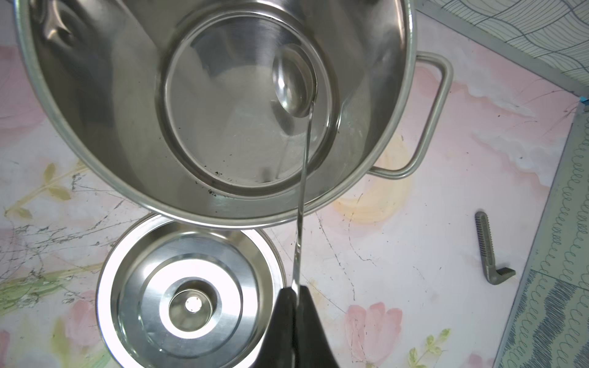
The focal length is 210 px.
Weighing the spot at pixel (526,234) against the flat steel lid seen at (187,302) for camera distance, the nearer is the flat steel lid seen at (187,302).
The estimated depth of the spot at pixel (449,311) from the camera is 14.3 inches.
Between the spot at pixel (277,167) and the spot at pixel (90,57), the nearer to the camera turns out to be the spot at pixel (90,57).
